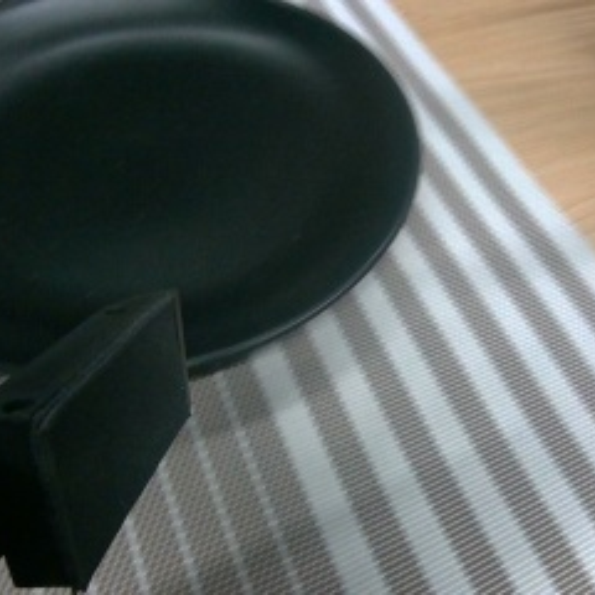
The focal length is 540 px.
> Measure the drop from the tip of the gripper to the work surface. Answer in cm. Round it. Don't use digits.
eight centimetres
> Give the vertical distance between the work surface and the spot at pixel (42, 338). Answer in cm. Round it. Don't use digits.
two centimetres
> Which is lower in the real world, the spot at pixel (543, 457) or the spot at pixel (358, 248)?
the spot at pixel (543, 457)
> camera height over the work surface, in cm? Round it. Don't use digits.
eighteen centimetres
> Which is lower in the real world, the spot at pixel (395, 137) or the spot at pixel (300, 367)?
the spot at pixel (300, 367)
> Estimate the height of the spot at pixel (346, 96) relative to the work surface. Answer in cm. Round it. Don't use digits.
two centimetres
